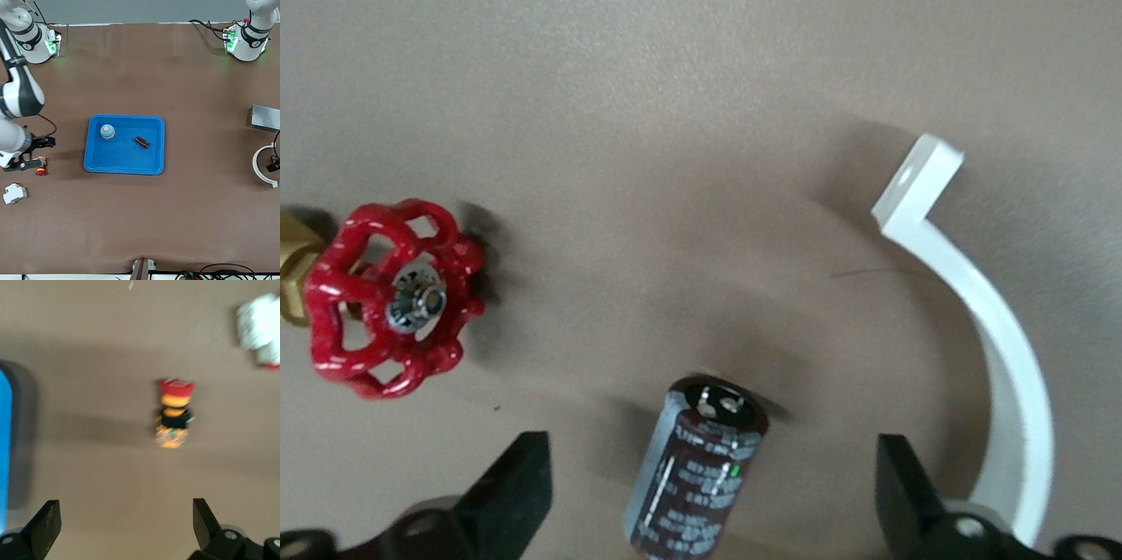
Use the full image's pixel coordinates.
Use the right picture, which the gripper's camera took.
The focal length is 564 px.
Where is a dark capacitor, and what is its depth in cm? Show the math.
Pixel: (696, 471)
Edges: (646, 453), (739, 494)
Apparent size = √((739 − 646)² + (494 − 453)²) = 102 px
Actual size ≈ 2.9 cm
Distance = focal length × actual size / apparent size = 564 × 2.9 / 102 = 16.0 cm
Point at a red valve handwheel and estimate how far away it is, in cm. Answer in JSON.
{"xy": [391, 298], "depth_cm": 12.8}
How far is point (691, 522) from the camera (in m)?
0.16
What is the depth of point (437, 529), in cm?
10.4
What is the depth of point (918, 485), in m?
0.12
